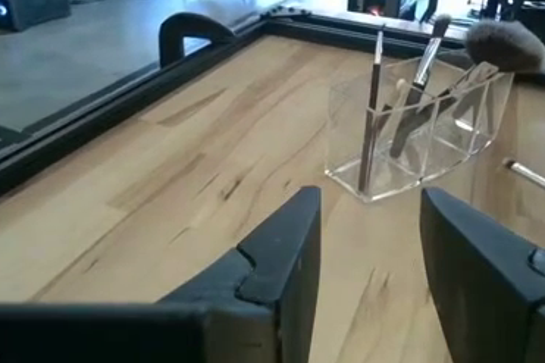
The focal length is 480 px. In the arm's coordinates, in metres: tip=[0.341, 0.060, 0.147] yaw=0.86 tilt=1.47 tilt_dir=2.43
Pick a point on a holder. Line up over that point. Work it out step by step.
Holder: at (413, 159)
Spot straight below the gripper: below the picture
Error right in the picture ≈ 0.063 m
Error up in the picture ≈ 0.259 m
Picture right, in the arm's axes = (cos(yaw), sin(yaw)) = (cos(0.86), sin(0.86)) = (0.652, 0.758)
Picture up, in the arm's axes = (-sin(yaw), cos(yaw)) = (-0.758, 0.652)
Move = error right × picture right + error up × picture up = 0.063 × (0.652, 0.758) + 0.259 × (-0.758, 0.652) = (-0.155, 0.217) m
Goal = tip + move = (0.341, 0.060) + (-0.155, 0.217) = (0.186, 0.277) m
Distance to move = √((-0.155)² + 0.217²) = 0.267 m
Lined up already (within 0.02 m)? 0.267 ≥ 0.02, so no
